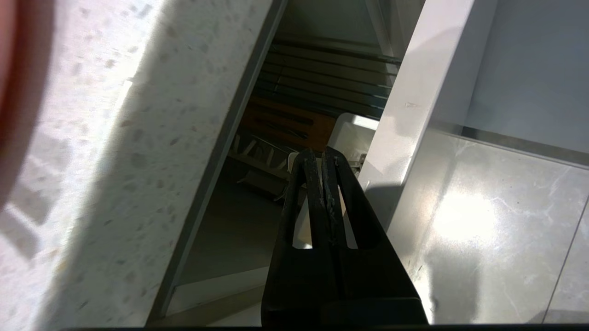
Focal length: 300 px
The surface at (x=21, y=106) sits 0.120 metres from the camera.
